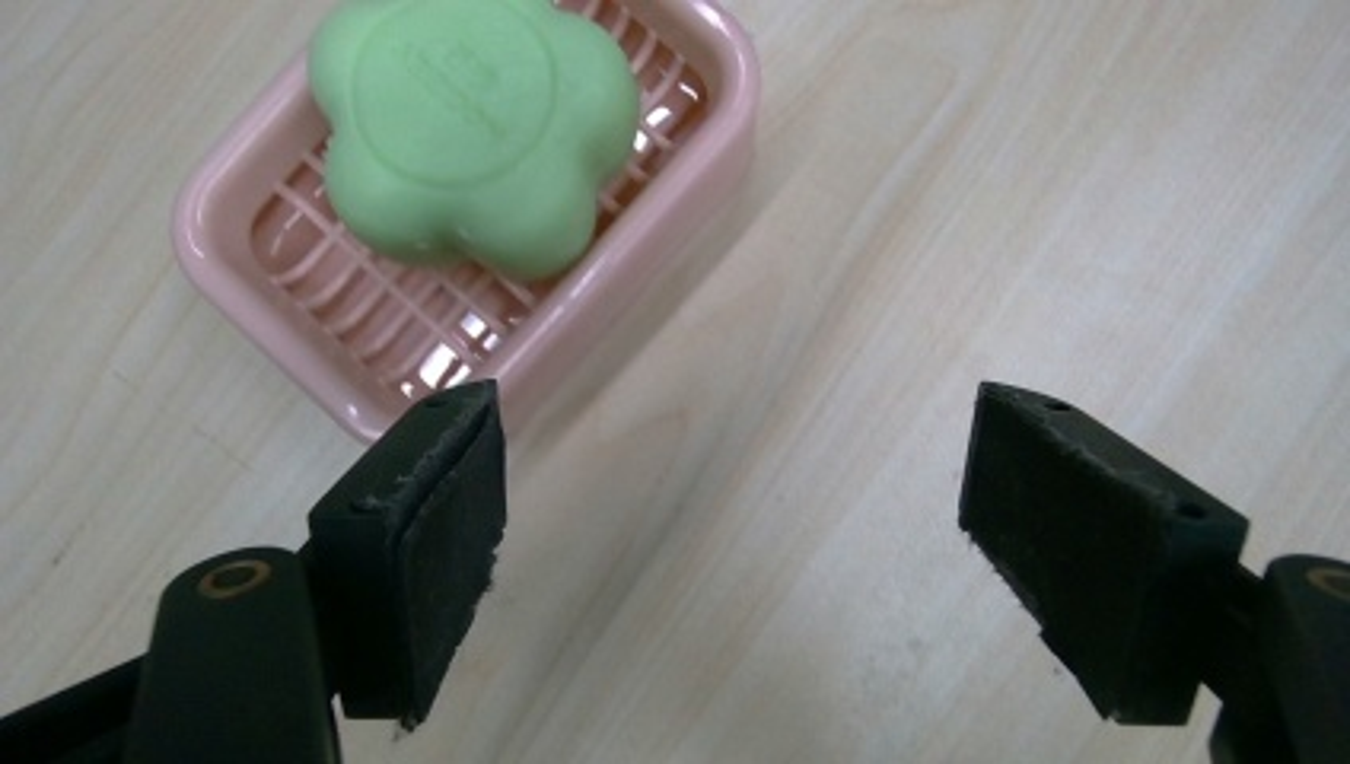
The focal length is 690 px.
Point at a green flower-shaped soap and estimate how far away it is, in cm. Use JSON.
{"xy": [472, 128], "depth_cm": 12.8}
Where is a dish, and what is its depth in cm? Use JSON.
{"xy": [686, 176], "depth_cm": 14.8}
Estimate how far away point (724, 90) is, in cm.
14.9
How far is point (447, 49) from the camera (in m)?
0.129
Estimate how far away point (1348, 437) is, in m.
0.174
